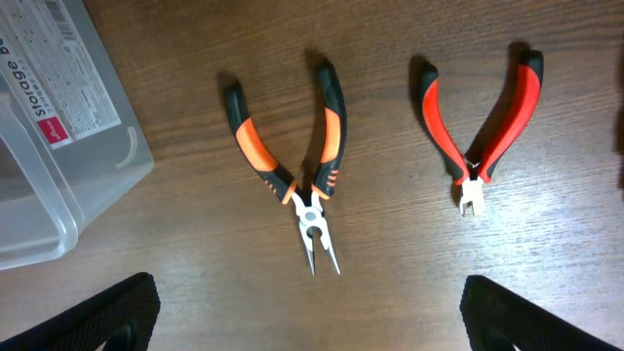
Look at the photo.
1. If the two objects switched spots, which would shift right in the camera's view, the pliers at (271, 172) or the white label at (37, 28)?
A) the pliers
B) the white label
B
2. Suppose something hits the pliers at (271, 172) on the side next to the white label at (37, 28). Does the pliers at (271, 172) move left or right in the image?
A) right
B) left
A
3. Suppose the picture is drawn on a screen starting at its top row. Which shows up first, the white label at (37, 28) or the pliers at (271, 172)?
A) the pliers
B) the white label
B
